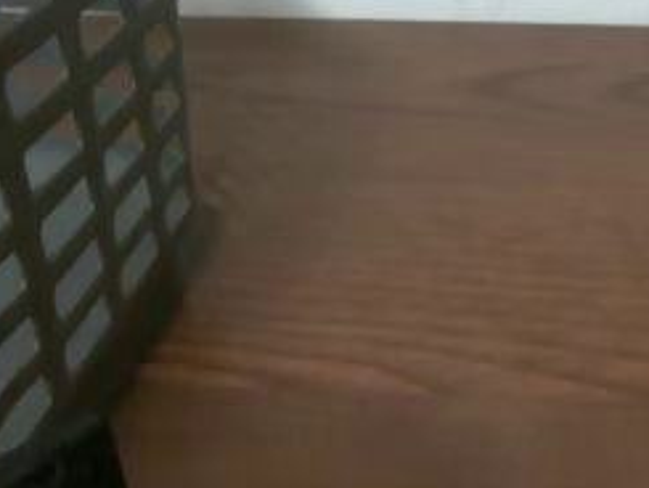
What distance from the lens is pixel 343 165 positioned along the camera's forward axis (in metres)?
0.46

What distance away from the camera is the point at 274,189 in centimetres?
44.5

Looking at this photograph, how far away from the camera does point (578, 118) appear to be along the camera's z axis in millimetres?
471

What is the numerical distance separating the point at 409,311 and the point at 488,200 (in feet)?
0.28

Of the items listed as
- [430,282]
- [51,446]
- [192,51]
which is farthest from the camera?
[192,51]

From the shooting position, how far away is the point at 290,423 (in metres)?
0.32

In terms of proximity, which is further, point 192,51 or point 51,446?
point 192,51

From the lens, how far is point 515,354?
1.096 feet

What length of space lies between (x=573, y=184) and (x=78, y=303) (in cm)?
24.1

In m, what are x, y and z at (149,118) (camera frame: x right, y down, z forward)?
(-0.058, -0.044, 0.318)

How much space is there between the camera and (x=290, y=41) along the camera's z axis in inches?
23.20

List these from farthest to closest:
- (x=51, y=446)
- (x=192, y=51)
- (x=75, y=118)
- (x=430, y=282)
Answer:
(x=192, y=51), (x=430, y=282), (x=75, y=118), (x=51, y=446)

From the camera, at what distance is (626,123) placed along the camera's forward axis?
460 mm

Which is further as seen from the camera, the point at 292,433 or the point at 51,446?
the point at 292,433

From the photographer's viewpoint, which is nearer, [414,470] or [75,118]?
[75,118]

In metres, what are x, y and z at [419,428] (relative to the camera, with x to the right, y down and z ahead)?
(0.035, 0.065, 0.313)

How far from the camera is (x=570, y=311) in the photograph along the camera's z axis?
0.35 meters

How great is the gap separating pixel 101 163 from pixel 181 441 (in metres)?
0.10

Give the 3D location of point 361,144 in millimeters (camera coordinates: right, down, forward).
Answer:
(22, -54, 472)

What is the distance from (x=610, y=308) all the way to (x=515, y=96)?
188 mm

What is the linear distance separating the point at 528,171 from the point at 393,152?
0.242 feet

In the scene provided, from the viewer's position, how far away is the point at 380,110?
500 mm

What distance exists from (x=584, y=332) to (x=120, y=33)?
0.20 meters
